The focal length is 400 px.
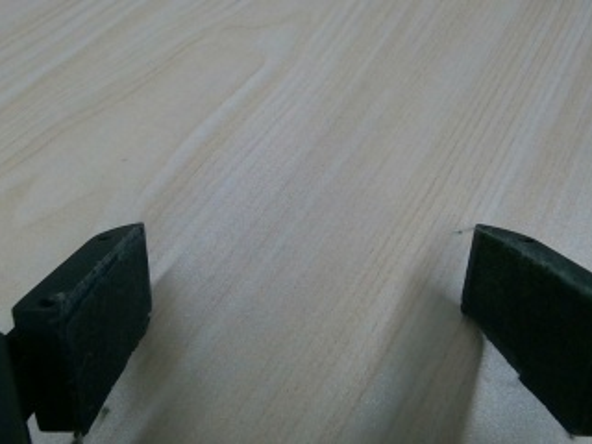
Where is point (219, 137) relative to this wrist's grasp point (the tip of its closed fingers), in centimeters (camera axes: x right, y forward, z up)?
(-2.7, 1.4, 3.4)

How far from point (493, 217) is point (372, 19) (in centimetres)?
9.2

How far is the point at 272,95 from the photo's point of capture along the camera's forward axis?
0.14 metres

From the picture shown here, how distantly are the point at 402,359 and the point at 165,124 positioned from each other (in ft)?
0.33

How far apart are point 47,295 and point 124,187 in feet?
0.20

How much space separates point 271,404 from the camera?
92 millimetres

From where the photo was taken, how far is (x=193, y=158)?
0.12 metres

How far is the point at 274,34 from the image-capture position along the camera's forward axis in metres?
0.15

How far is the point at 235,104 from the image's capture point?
0.14 m

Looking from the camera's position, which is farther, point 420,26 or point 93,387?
point 420,26

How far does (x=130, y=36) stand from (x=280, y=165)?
83 millimetres

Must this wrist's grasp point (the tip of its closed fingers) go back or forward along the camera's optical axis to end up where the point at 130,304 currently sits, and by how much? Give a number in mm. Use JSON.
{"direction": "back", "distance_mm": 36}

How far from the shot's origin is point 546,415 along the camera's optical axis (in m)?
0.10

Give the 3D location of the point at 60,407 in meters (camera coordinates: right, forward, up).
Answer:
(-0.037, 0.061, -0.030)

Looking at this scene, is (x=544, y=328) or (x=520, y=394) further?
(x=520, y=394)

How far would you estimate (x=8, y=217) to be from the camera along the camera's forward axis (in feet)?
0.36

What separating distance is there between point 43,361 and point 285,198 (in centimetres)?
7.5

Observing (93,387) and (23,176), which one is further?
(23,176)

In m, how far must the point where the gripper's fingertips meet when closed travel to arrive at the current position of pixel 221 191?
0.03

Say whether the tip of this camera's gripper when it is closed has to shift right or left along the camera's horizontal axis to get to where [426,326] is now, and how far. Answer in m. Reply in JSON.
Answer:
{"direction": "right", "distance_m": 0.030}

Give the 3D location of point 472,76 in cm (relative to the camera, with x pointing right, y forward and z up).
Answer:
(6.3, 14.7, 5.2)

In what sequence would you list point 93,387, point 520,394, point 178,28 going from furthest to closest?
point 178,28
point 520,394
point 93,387

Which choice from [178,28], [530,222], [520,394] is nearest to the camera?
[520,394]

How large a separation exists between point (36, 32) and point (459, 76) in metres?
0.16

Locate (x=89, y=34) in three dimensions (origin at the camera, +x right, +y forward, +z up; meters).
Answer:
(-0.079, 0.148, 0.072)

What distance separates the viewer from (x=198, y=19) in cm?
15.5

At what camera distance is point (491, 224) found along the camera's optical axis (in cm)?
11.8
